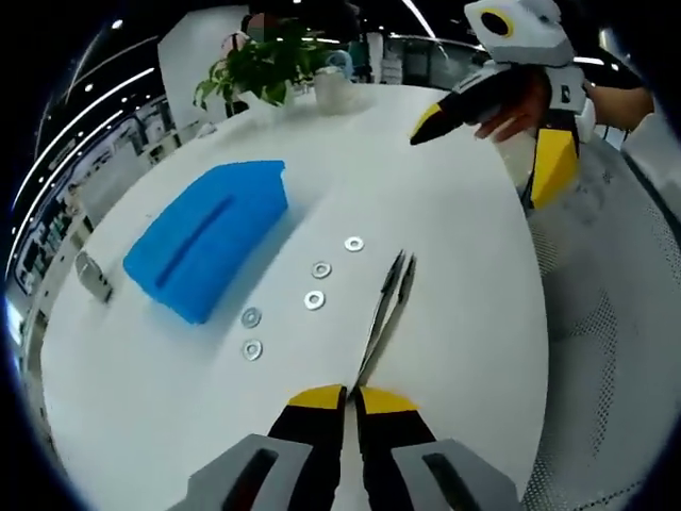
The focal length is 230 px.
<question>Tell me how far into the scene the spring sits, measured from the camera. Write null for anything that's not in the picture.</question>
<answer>null</answer>
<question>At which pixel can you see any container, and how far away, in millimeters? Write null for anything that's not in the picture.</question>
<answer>(181, 289), 126 millimetres</answer>
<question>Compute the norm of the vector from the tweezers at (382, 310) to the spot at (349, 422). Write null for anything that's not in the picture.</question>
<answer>81 millimetres</answer>
